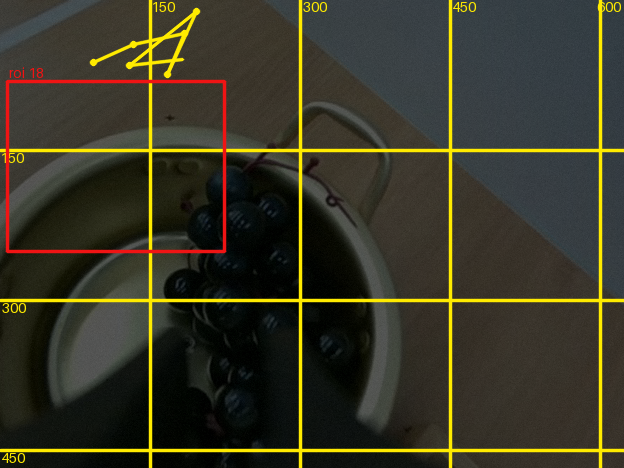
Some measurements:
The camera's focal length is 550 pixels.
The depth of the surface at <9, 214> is 7.8 in.
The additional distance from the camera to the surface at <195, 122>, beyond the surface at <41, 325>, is 4.0 in.
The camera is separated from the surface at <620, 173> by 11.1 in.
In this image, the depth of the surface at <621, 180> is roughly 11.2 in.
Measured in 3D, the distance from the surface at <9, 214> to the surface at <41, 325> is 2.0 in.
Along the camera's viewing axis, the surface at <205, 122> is 12.8 in out.
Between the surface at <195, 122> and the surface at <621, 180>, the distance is 9.2 in.
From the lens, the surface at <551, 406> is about 11.8 in away.
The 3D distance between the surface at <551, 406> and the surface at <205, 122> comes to 9.8 in.
